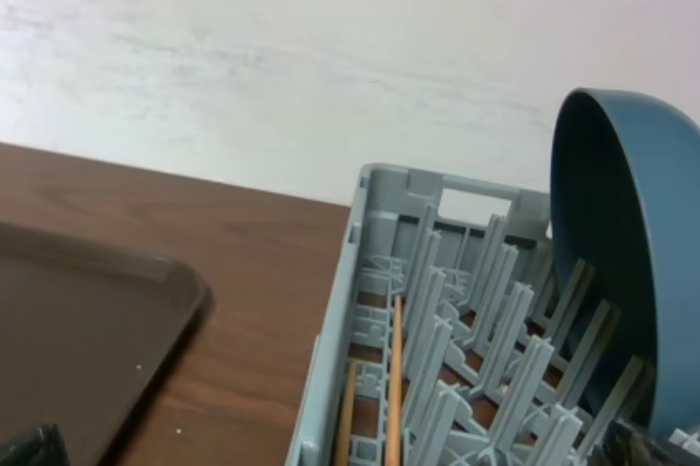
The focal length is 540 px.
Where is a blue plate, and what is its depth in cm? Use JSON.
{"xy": [646, 203], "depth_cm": 21.4}
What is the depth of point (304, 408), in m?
0.200
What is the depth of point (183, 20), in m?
0.535
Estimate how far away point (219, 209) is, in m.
0.558
